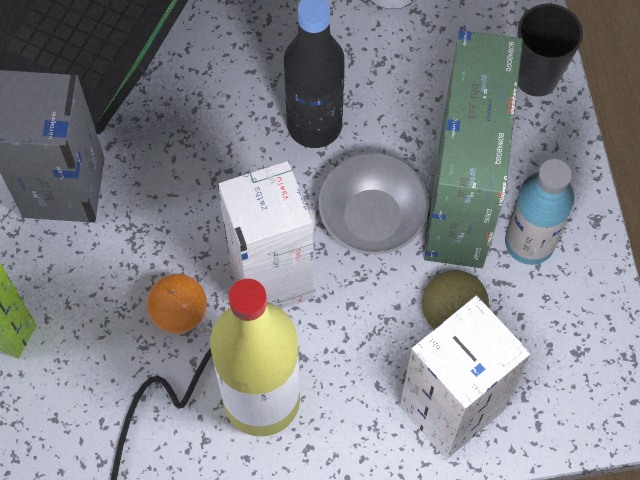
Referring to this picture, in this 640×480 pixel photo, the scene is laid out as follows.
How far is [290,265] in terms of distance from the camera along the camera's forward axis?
1.32m

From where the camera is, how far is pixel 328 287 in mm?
1434

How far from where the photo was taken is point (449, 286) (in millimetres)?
1365

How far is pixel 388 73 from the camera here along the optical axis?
1.53 meters

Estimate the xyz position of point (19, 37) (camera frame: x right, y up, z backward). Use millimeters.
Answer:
(-329, 222, -1530)

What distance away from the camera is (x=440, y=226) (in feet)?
4.45

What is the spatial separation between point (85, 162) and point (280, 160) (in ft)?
0.71

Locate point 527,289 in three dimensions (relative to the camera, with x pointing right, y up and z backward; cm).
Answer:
(21.3, -5.1, -143.3)

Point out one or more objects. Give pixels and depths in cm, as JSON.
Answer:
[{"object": "bottle", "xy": [540, 213], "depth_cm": 133.1}]

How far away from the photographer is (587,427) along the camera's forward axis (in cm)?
137.9

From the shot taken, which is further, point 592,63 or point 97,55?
point 592,63

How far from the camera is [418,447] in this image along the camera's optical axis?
1.37 m

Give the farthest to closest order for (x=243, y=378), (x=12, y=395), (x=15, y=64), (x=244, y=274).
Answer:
(x=15, y=64) > (x=12, y=395) > (x=244, y=274) > (x=243, y=378)

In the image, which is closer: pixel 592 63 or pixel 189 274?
pixel 189 274

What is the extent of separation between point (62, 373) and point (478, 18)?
0.60 metres

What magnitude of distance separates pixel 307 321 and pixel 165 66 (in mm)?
333

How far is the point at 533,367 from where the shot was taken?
4.600ft

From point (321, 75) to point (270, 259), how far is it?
195mm
